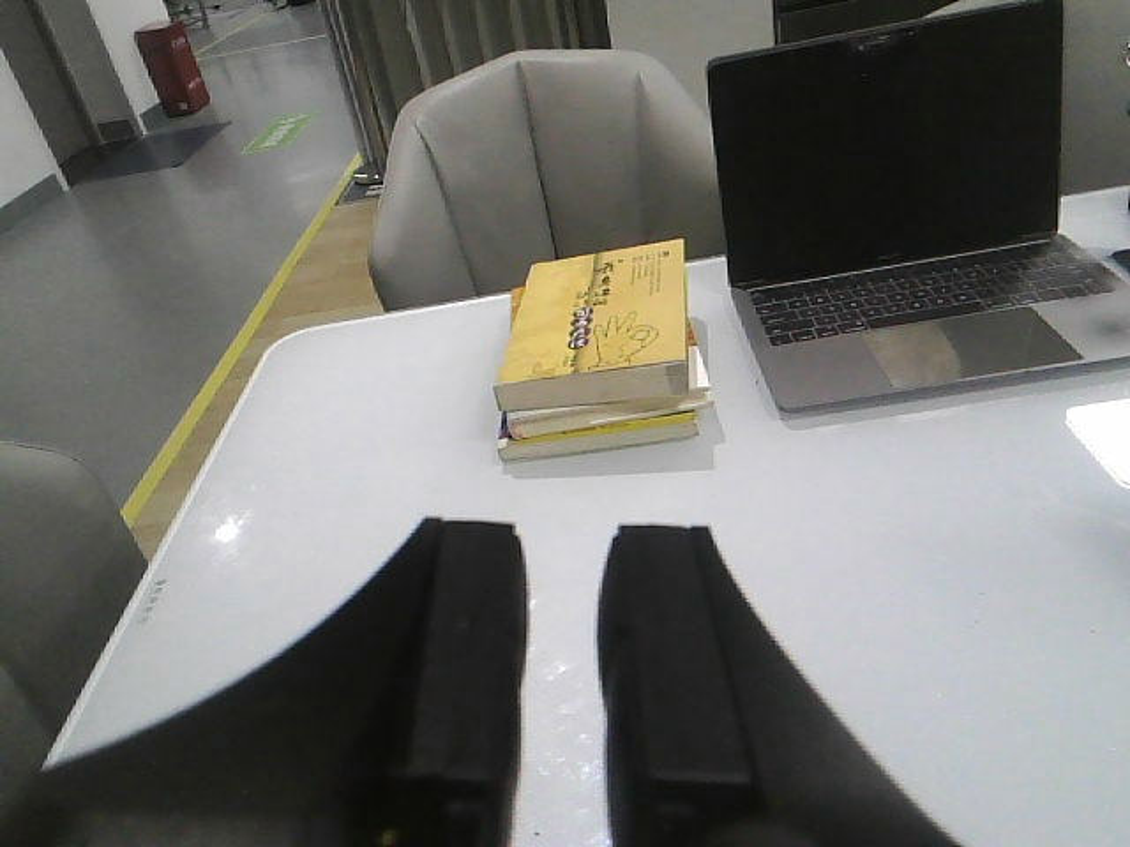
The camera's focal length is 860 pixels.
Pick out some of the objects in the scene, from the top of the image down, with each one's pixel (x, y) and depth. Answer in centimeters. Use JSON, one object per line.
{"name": "gray chair", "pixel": [502, 166], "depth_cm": 113.9}
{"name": "silver laptop", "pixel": [890, 194], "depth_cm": 78.7}
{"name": "yellow book", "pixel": [608, 325], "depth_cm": 68.6}
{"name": "yellow book", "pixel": [682, 424], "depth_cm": 64.6}
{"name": "gray chair", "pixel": [71, 565], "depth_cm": 73.5}

